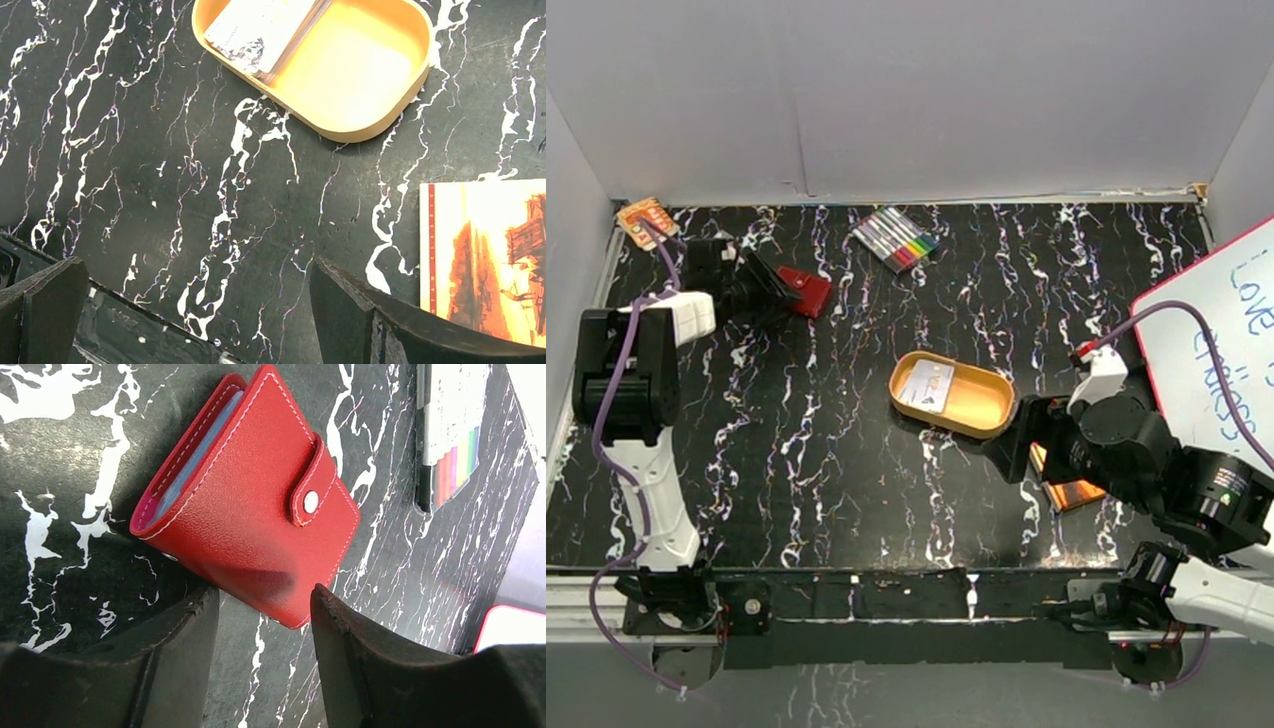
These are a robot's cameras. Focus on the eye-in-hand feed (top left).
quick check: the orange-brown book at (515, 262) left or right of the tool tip Right.
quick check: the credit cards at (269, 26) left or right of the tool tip Right.
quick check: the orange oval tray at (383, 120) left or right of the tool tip Right.
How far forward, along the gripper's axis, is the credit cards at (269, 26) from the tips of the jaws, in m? 0.243 m.
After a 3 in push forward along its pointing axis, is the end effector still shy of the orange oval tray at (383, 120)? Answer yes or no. Yes.
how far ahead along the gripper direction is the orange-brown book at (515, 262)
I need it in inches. 2.2 in.
